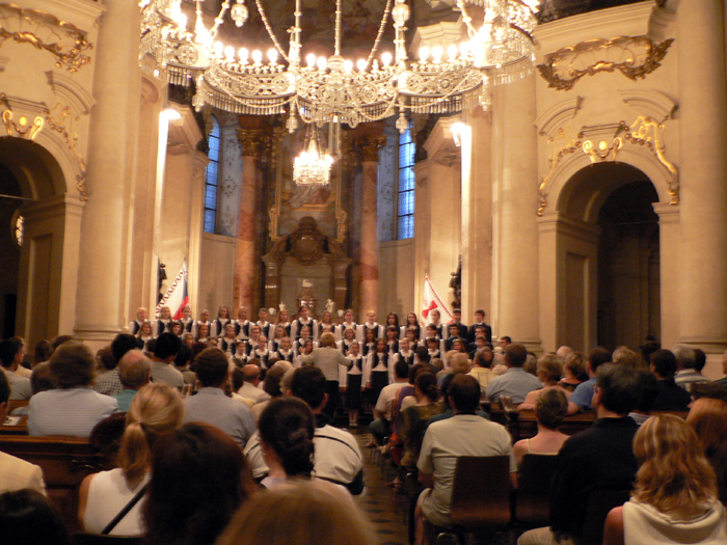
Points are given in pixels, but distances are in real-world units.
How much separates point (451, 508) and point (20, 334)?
10.0 meters

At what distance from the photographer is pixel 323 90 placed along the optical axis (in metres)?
10.1

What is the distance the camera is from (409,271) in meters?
23.5

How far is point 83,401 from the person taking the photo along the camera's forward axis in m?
4.10

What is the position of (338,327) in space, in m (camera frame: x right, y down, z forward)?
(-0.51, 1.11, 14.80)

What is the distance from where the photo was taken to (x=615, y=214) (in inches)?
623

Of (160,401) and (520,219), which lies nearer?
(160,401)

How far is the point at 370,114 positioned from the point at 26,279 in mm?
6418

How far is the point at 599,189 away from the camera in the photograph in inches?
518

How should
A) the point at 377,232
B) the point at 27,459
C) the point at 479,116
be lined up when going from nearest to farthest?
the point at 27,459 → the point at 479,116 → the point at 377,232

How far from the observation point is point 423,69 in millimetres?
9719

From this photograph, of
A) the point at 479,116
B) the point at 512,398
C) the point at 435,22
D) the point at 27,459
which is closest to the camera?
the point at 27,459

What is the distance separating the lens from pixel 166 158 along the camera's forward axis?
1964cm

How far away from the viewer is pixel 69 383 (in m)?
4.05

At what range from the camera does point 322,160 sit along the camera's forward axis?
1589cm

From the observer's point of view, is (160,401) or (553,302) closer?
(160,401)

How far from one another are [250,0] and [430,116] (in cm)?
638

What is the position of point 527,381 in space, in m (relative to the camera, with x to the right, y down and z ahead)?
(1.43, 0.95, 6.39)

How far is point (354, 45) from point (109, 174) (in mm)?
13261

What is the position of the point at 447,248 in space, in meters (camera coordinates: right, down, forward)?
(2.40, -0.69, 21.05)

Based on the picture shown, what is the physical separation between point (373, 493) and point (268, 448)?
184 inches

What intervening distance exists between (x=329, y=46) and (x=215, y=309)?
29.7 ft

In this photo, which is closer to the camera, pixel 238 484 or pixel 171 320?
pixel 238 484
